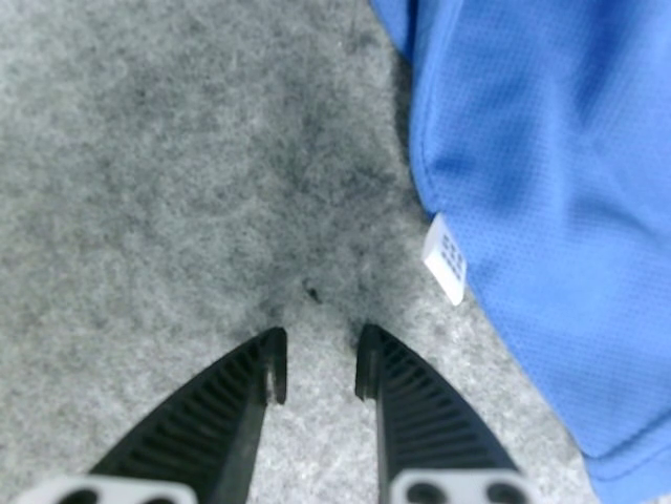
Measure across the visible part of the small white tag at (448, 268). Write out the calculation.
Actual span ≈ 1.8 cm
Edges: (428, 230), (463, 296)
Apparent span = √((463 - 428)² + (296 - 230)²) = 75 px
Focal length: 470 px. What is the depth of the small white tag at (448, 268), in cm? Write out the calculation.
Depth = focal length · actual span / apparent span = 470 · 1.8 / 75 = 11.3 cm
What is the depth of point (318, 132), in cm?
11.8
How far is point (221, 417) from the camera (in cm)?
9.1
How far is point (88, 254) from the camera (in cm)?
11.8
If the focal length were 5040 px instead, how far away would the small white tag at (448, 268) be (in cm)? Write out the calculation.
Depth = focal length · actual span / apparent span = 5040 · 1.8 / 75 = 121.0 cm
